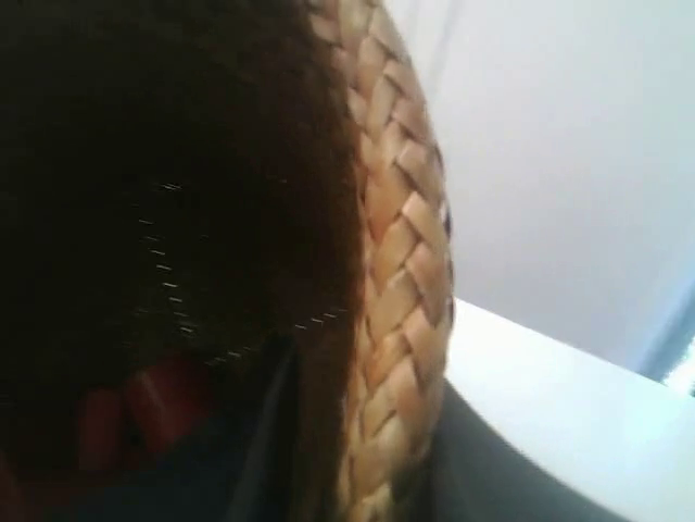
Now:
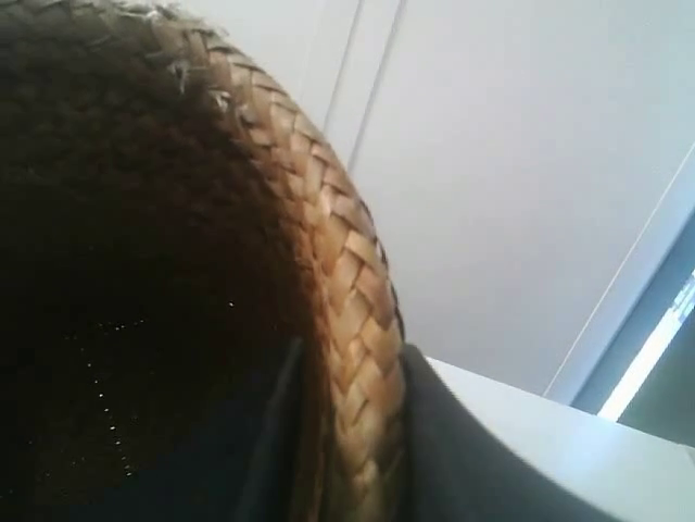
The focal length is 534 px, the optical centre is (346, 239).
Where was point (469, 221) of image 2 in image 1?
[525, 172]
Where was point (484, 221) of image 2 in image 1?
[540, 173]
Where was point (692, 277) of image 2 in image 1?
out of view
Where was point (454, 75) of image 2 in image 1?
[524, 26]
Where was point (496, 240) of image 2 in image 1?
[550, 192]
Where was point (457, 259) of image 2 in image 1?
[509, 208]
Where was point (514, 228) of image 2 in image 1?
[569, 182]
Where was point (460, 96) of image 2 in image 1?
[529, 47]
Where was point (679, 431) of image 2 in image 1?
out of view
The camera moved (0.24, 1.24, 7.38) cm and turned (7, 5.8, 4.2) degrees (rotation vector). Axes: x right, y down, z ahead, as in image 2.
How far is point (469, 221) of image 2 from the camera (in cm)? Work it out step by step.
Match in image 1: (525, 172)
Lens distortion: small
Without the rotation = (525, 172) rotated by (-7, -5.8, -4.2) degrees = (463, 228)
Shift in y = 228 − 221 = 7 px, too small to triangulate
Depth ≈ 99.5 cm
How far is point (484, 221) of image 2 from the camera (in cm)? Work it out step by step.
Match in image 1: (540, 173)
Lens distortion: small
Without the rotation = (540, 173) rotated by (-7, -5.8, -4.2) degrees = (477, 228)
Shift in x = 477 − 484 = -7 px, too small to triangulate
Depth ≈ 98.9 cm
